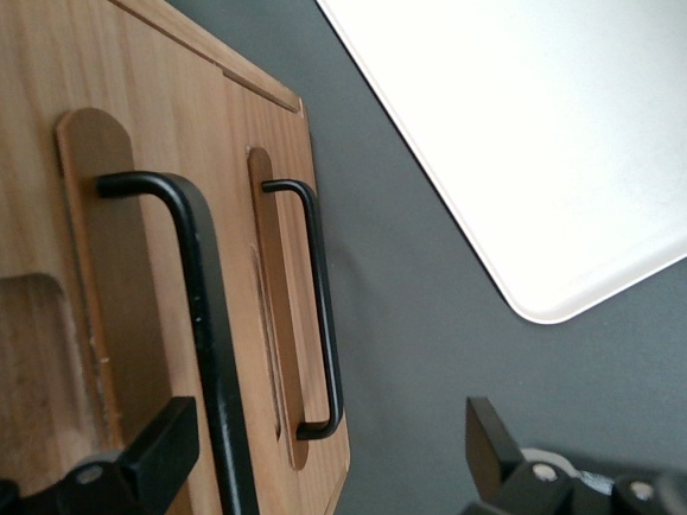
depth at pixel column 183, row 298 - 18.1 cm
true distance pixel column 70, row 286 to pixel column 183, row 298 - 5.4 cm
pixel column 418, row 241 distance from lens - 40.3 cm
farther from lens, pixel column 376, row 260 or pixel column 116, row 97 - Pixel column 376, row 260
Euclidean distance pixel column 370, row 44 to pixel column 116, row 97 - 28.2 cm
